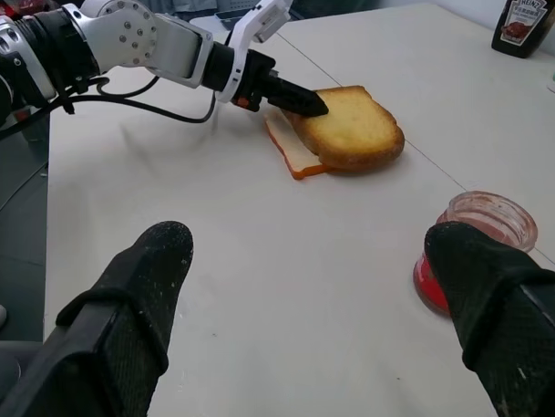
Along the camera's viewing axis, point (291, 146) is 40 centimetres out.
From the camera's viewpoint, the closer of point (292, 70) and point (1, 91) is point (1, 91).
The 3D distance between point (1, 91) and point (343, 284) comes to 31 centimetres.
Measured from the camera, point (544, 72) is 57 centimetres away.
From the lens, point (343, 284) is about 29 centimetres away.
From the lens, point (453, 265) is about 9 centimetres away.
